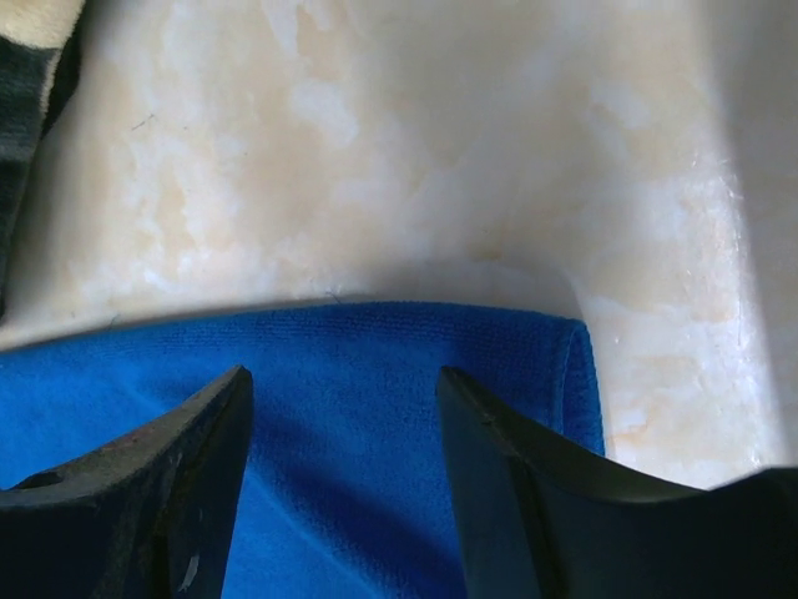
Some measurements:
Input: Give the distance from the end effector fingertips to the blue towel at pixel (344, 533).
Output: 6.2 centimeters.
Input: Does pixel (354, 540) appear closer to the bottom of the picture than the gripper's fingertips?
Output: Yes.
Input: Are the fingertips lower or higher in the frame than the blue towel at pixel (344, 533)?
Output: Higher.
